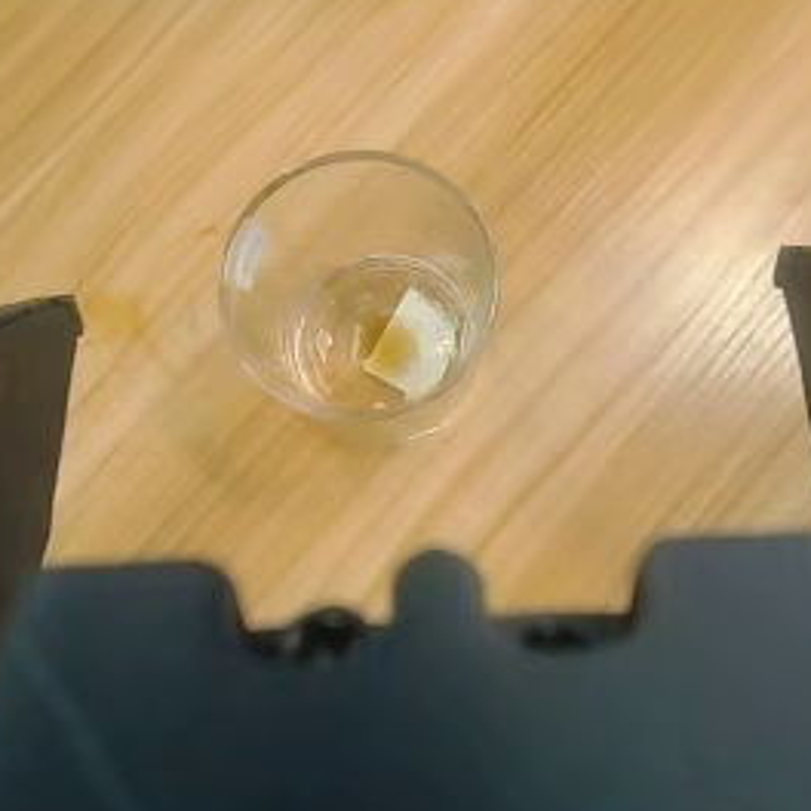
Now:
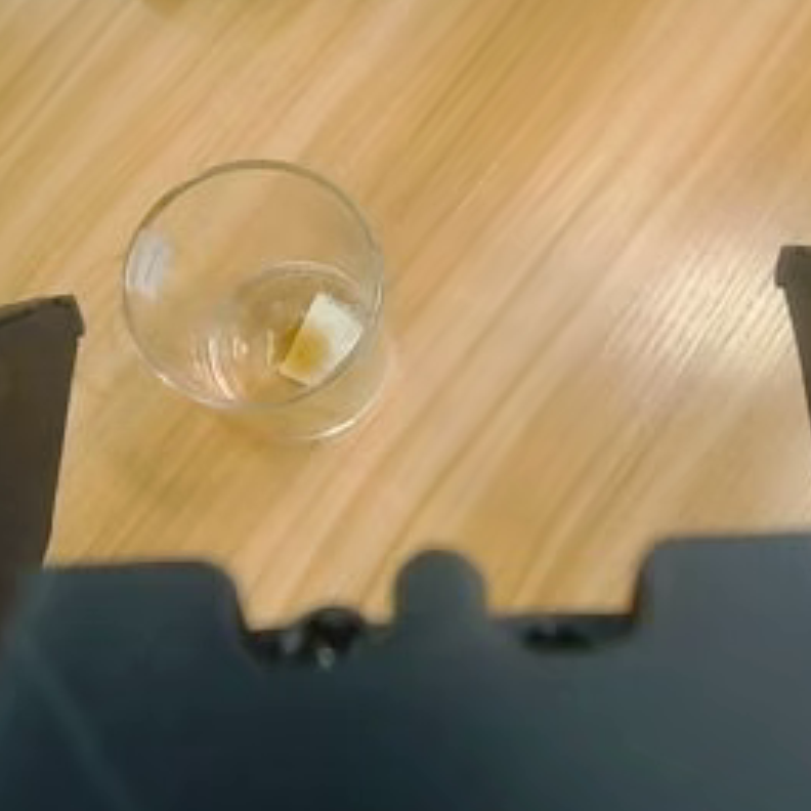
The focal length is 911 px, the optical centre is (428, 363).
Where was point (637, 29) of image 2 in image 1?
[774, 30]
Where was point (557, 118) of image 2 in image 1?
[679, 120]
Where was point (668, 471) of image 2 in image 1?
[767, 511]
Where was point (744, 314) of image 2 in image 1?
out of view
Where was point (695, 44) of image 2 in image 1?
out of view
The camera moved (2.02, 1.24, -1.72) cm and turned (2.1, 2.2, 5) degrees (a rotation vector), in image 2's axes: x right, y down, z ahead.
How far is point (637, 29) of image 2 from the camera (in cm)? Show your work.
Same point in image 1: (774, 30)
Lens distortion: small
Without the rotation = (774, 30) rotated by (-2.1, -2.2, -5) degrees = (702, 45)
Disparity in x = 702 - 637 = 65 px
Pixels from centre = 702 - 428 = 274 px
Depth = (focal length * move right - pixels from centre * move ahead) / disparity = (911 * 2.02 - 274 * (-1.72)) / 65 = (1840.22 - (-471.28)) / 65 = 2311.5 / 65 = 35.6 cm
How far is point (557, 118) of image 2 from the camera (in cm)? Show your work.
Same point in image 1: (679, 120)
Lens distortion: small
Without the rotation = (679, 120) rotated by (-2.1, -2.2, -5) degrees = (619, 138)
Disparity in x = 619 - 557 = 62 px
Pixels from centre = 619 - 428 = 191 px
Depth = (focal length * move right - pixels from centre * move ahead) / disparity = (911 * 2.02 - 191 * (-1.72)) / 62 = (1840.22 - (-328.52)) / 62 = 2168.74 / 62 = 35.0 cm
